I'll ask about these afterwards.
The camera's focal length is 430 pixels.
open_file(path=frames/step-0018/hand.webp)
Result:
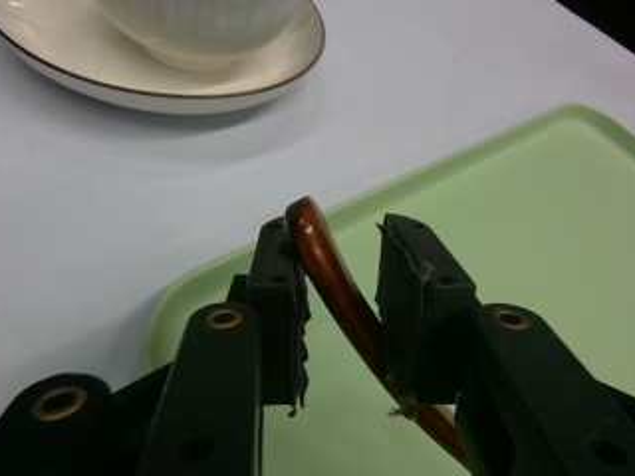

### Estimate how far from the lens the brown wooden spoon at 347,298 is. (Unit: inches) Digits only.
3.7

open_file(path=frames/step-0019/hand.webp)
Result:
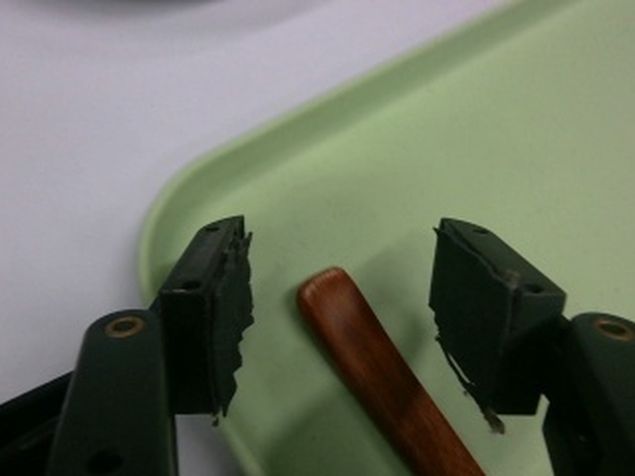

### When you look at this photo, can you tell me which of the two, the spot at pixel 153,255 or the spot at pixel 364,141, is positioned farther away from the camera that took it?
spot at pixel 364,141

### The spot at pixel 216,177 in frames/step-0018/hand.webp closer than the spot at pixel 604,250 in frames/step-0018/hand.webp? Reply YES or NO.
YES.

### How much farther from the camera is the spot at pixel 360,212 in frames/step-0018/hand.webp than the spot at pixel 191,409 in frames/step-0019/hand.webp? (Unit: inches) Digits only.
5.5

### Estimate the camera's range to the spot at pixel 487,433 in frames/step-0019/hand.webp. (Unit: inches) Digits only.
4.1

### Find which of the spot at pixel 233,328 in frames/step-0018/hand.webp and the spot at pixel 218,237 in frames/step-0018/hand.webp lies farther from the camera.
spot at pixel 218,237 in frames/step-0018/hand.webp

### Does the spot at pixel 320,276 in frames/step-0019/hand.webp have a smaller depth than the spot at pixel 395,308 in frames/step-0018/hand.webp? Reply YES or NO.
NO.

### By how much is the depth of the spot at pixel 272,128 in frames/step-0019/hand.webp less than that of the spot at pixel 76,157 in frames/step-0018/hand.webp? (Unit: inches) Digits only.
2.6

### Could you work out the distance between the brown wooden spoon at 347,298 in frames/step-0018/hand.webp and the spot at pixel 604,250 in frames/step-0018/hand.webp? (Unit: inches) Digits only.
9.2

